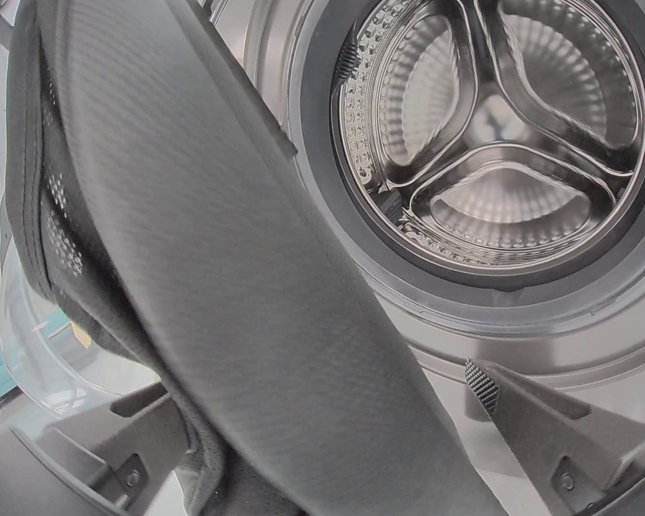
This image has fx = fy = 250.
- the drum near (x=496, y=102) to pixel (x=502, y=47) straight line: 91 mm
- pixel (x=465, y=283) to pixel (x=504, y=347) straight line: 75 mm
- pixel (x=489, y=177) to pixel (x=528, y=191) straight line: 73 mm
